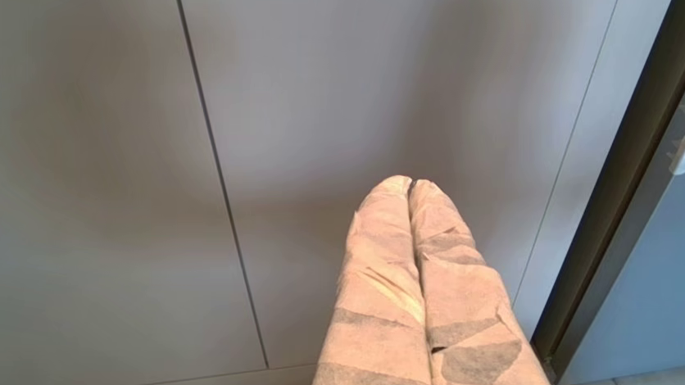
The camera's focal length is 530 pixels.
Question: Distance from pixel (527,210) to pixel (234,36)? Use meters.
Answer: 0.485

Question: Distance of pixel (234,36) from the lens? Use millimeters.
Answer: 536

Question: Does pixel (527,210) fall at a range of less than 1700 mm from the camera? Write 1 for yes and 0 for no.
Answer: 1

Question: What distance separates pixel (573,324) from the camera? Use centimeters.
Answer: 95.0

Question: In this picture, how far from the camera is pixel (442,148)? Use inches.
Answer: 26.7

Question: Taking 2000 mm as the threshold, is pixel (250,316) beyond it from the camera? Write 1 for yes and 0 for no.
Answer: 0

